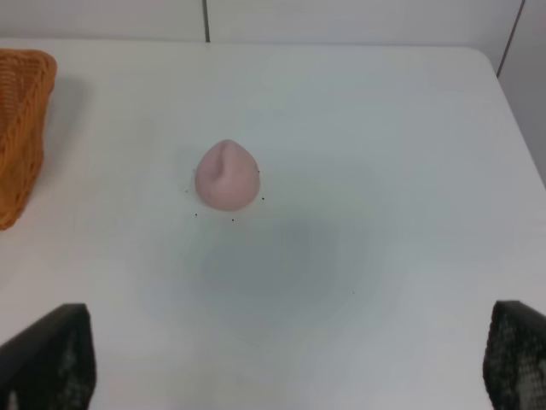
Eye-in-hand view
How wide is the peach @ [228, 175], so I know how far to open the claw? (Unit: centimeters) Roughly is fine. The peach @ [228, 175]: about 6 cm.
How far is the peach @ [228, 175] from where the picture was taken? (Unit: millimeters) I'd estimate 471 mm.
